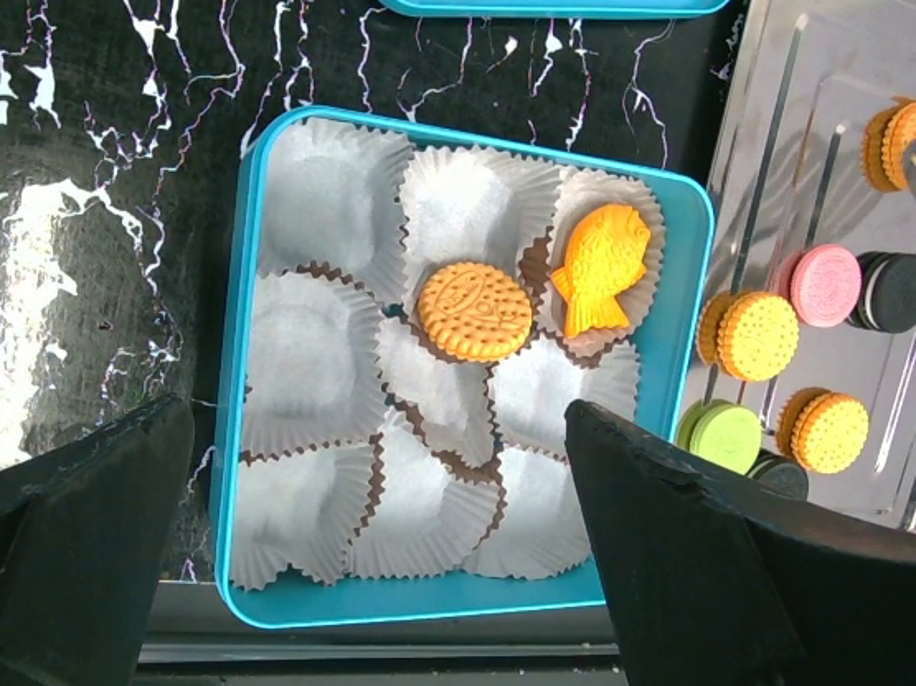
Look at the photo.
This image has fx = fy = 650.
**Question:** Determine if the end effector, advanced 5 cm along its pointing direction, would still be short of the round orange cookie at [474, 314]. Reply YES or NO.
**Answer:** YES.

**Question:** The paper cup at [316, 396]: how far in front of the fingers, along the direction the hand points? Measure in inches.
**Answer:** 2.6 in.

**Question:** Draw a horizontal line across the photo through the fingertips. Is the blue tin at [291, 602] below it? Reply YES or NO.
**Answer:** YES.

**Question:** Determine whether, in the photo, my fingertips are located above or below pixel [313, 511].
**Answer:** Above.

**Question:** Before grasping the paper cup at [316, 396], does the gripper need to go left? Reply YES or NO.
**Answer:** YES.

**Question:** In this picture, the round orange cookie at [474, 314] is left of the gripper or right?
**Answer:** Right.

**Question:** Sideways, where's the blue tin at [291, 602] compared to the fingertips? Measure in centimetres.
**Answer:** Left 3.6 cm.

